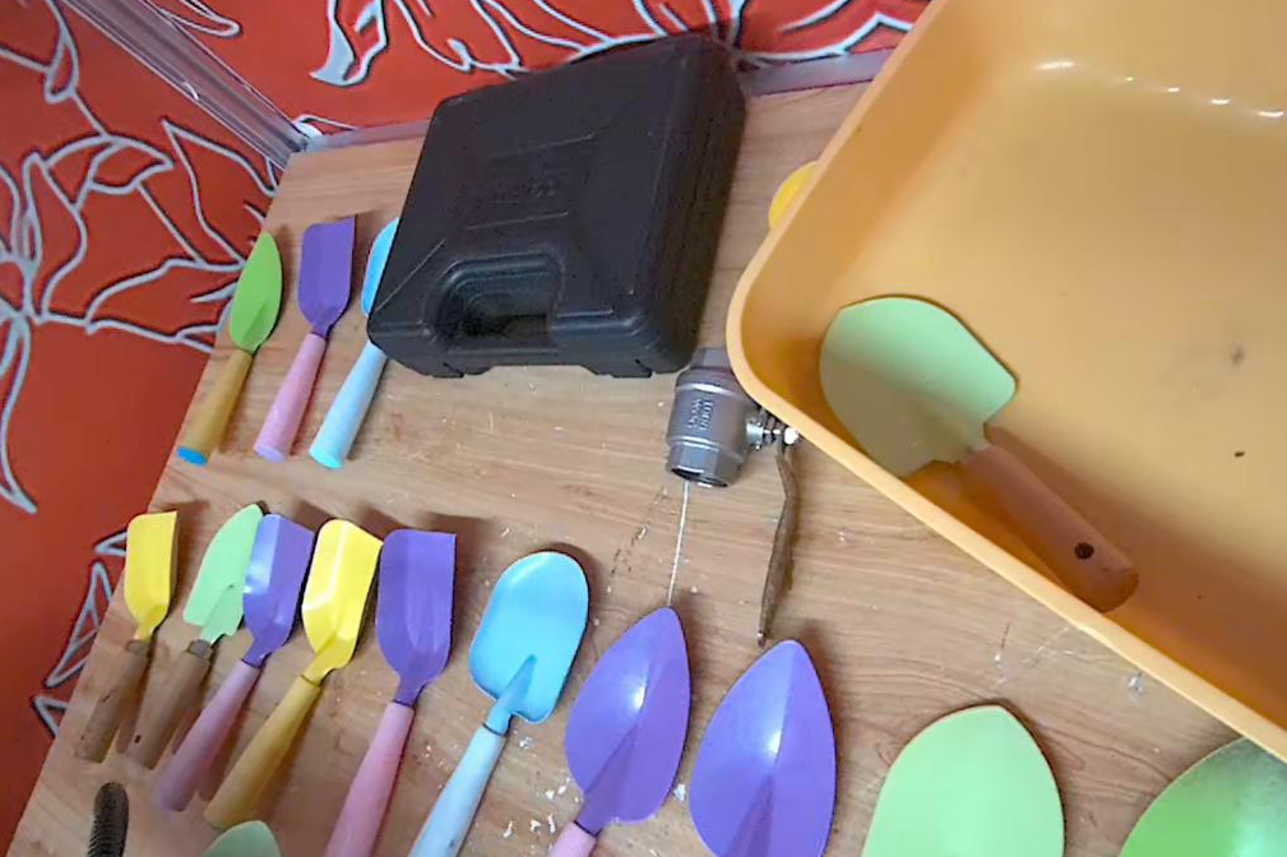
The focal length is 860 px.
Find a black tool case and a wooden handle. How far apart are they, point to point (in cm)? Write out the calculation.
Black tool case: at (578, 166), depth ≈ 52.3 cm
Wooden handle: at (170, 698), depth ≈ 64.9 cm
Gap in the image plane ≈ 45.9 cm
Depth gap = 64.9 - 52.3 = 12.6 cm
Distance = √(gap in the image plane² + depth gap²) = √(45.9² + 12.6²) = 47.6 cm
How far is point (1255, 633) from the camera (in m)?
0.326
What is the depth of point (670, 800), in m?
0.431
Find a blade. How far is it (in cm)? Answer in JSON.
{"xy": [638, 693], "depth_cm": 44.9}
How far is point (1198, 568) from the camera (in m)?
0.342
